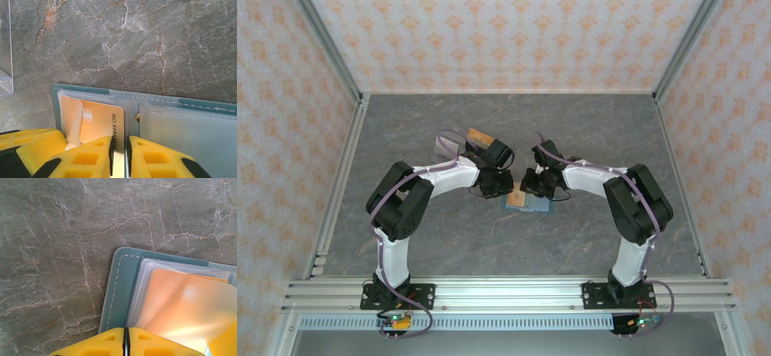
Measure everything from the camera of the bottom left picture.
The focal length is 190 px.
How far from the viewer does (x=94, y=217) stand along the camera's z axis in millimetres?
80

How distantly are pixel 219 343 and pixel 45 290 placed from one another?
0.09 metres

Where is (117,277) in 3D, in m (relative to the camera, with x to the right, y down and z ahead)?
(0.000, 0.005, 0.090)

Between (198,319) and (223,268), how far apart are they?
36 millimetres

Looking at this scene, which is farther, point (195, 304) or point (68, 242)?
point (195, 304)

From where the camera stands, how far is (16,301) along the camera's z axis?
7.9cm

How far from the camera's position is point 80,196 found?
2.96 inches

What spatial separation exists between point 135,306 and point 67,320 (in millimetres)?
34

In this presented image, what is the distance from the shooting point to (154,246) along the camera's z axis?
0.307 feet

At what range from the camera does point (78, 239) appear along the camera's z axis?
0.08 metres

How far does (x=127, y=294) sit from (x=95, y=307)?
0.67 inches

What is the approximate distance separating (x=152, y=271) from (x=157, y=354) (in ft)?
0.13

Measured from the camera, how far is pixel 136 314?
96 millimetres

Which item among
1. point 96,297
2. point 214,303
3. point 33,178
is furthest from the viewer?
point 214,303

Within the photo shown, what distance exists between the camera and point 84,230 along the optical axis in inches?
3.14

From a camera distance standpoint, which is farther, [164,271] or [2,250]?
[164,271]

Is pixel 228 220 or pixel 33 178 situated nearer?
pixel 33 178

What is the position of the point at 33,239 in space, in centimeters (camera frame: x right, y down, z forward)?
(-3.3, -1.1, 7.4)

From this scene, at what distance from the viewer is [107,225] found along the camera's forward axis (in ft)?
0.27

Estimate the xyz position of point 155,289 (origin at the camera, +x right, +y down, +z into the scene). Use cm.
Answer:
(1.9, 1.2, 9.6)

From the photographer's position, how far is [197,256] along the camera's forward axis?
106mm

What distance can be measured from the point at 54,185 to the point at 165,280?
0.219ft

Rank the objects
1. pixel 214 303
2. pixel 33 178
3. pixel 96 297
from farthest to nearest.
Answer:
pixel 214 303 > pixel 96 297 > pixel 33 178
